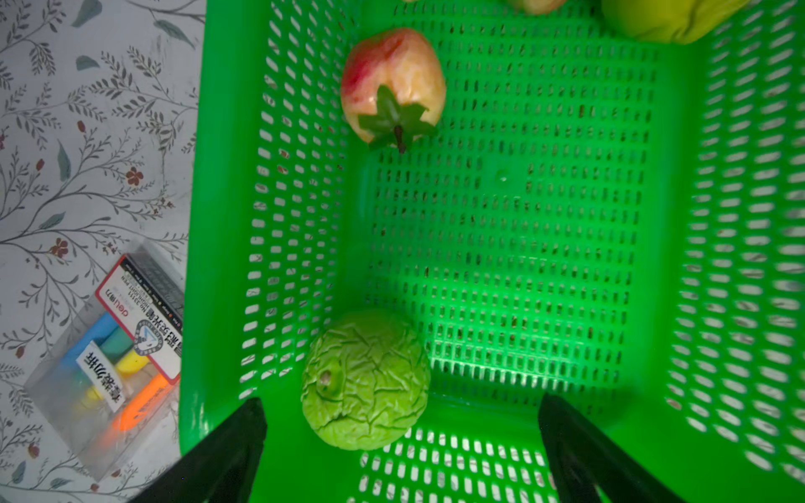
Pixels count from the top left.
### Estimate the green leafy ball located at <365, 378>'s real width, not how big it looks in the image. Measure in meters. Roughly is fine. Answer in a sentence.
The width across the green leafy ball located at <365, 378> works out to 0.07 meters.

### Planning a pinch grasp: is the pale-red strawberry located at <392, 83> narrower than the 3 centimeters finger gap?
No.

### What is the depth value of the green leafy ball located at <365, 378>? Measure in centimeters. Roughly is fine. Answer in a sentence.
The distance between the lens and the green leafy ball located at <365, 378> is 14 centimeters.

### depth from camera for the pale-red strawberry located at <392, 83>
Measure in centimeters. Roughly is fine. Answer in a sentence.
The pale-red strawberry located at <392, 83> lies at roughly 15 centimeters from the camera.

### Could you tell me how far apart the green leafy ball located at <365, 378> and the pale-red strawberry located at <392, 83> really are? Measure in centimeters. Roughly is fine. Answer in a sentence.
Between the green leafy ball located at <365, 378> and the pale-red strawberry located at <392, 83>, the distance is 14 centimeters.

